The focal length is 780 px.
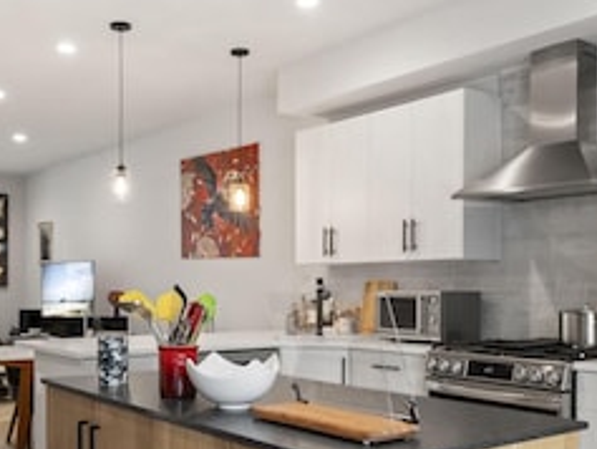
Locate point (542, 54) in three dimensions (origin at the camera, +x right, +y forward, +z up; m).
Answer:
(1.20, 4.12, 0.84)

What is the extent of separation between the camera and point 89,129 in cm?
771

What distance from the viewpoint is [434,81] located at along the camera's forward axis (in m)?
4.77

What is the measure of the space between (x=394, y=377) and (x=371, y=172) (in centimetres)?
127

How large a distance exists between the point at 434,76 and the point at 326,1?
2.68ft

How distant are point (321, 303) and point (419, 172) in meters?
1.16

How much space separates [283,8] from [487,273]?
6.20ft

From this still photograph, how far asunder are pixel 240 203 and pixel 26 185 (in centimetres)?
664

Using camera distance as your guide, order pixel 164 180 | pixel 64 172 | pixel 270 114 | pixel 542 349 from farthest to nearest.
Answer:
pixel 64 172 > pixel 164 180 > pixel 270 114 > pixel 542 349

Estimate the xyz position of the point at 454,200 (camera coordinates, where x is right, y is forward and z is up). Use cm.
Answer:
(82, 435, 12)

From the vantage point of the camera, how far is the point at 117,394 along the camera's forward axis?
2361 mm

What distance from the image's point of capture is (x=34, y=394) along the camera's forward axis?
4924mm

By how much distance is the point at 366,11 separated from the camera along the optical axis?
4.42m

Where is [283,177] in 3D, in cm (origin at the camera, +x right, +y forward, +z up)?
(-14, 616, 35)

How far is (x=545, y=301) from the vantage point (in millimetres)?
4315

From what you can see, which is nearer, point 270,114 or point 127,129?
point 270,114

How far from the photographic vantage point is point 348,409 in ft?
6.67

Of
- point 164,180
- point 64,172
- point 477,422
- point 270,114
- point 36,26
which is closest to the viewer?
point 477,422

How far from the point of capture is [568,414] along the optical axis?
11.5 ft

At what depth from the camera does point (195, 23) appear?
15.0 ft

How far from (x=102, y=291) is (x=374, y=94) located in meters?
4.79

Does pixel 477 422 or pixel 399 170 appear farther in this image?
pixel 399 170

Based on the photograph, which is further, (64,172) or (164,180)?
(64,172)
